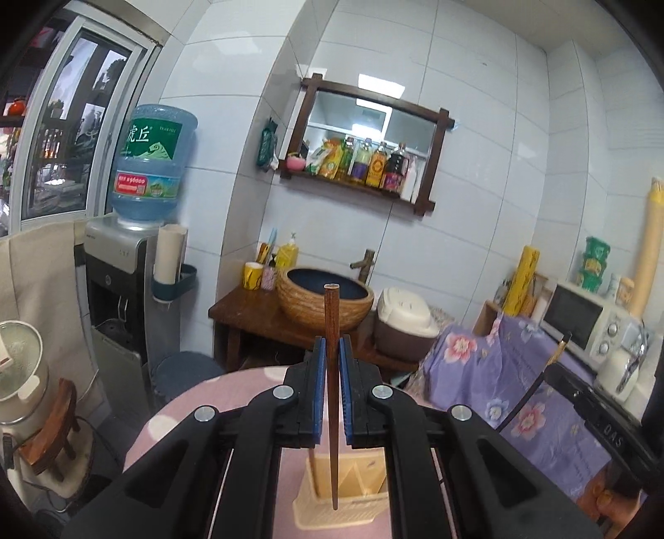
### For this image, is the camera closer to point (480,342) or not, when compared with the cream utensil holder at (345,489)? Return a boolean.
false

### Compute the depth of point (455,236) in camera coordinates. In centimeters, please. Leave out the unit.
119.3

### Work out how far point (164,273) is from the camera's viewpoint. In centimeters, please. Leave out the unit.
65.4

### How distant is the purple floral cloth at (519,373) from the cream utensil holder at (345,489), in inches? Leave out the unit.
37.8

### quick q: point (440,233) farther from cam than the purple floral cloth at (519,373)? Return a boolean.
true

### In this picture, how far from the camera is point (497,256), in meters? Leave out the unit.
1.205

